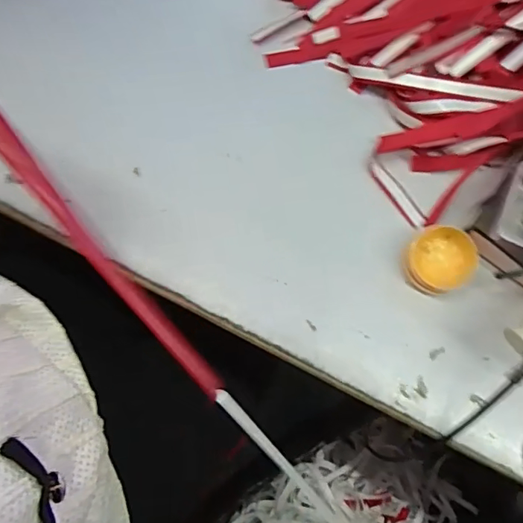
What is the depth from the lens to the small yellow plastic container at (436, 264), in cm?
41.7
